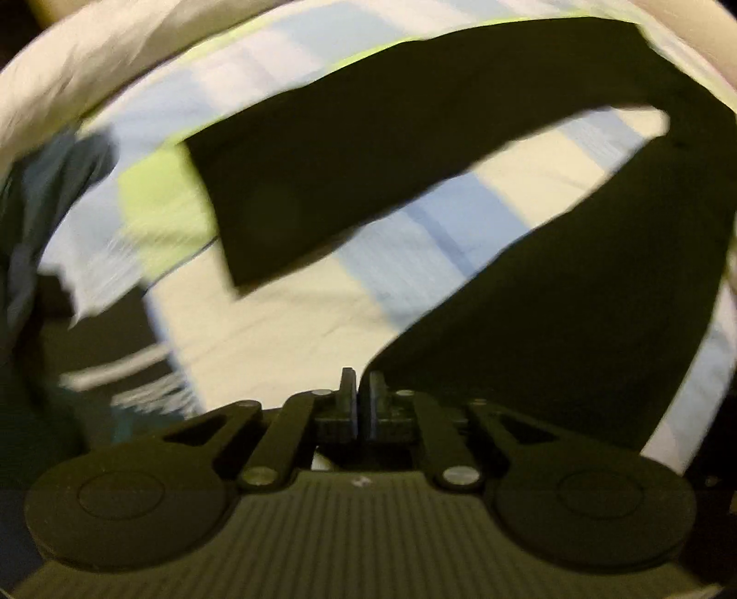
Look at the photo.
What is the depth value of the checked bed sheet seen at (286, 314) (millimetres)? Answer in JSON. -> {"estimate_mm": 246}
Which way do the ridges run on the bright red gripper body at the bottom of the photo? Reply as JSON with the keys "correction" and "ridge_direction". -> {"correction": "the gripper body is dark grey or black, not bright red", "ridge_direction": "up and down in the photo"}
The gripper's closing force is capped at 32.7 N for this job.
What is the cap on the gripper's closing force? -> 32.7 N
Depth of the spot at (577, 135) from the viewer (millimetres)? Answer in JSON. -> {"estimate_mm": 297}
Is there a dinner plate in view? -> No, there isn't one.
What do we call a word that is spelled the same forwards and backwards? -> A word that reads the same in both directions is called a palindrome.
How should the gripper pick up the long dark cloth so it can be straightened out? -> Pinch one end and pull gently.
